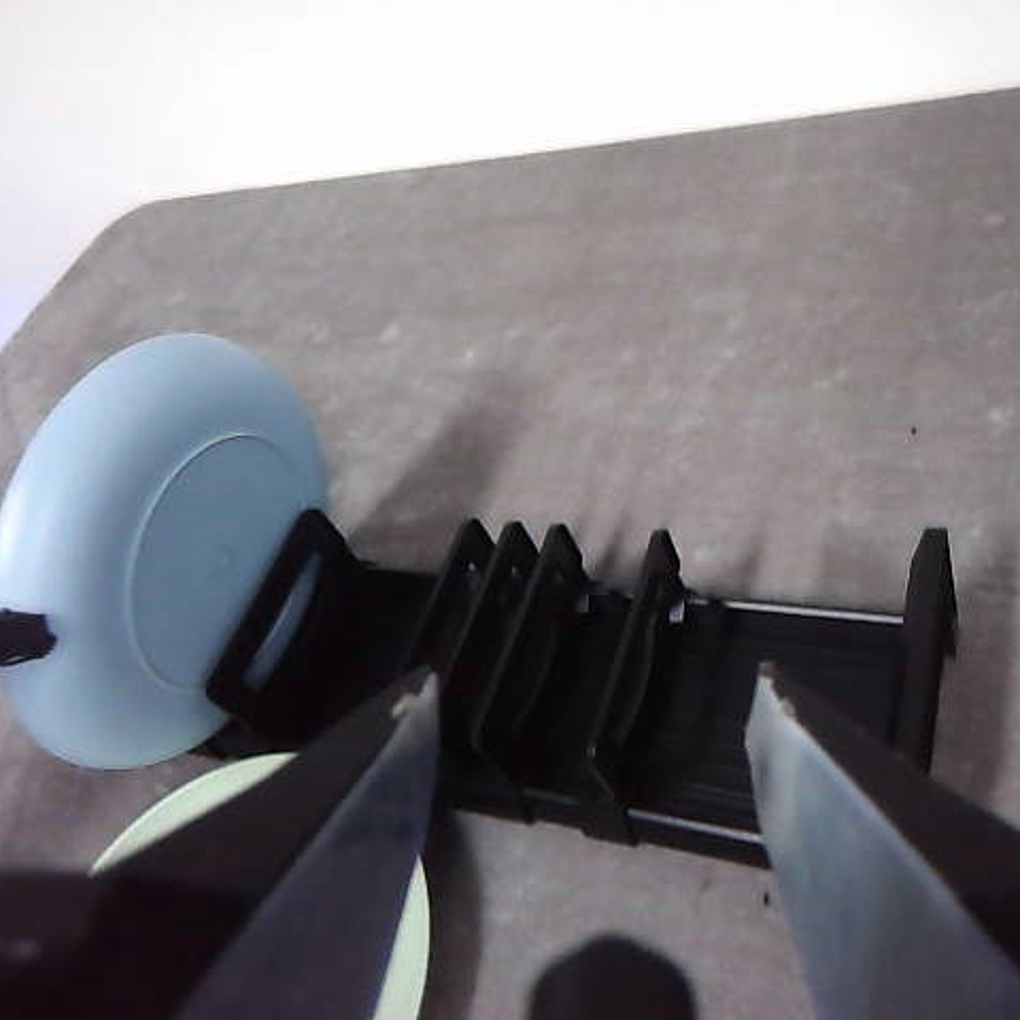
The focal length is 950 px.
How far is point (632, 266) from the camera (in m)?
0.64
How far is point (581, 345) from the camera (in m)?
0.61
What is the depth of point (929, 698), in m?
0.33
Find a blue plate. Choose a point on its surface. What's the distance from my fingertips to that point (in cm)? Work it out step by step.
Where the fingertips would meet: at (596, 691), depth ≈ 13.4 cm
Blue plate: at (162, 483), depth ≈ 38.6 cm
Ahead = object depth − fingertip depth = 38.6 − 13.4 = 25.2 cm
Right of the fingertips ≈ -17.4 cm
Down from the fingertips ≈ -3.5 cm
Total distance = √(ahead² + right² + down²) = √(25.2² + (-17.4)² + (-3.5)²) = 30.8 cm
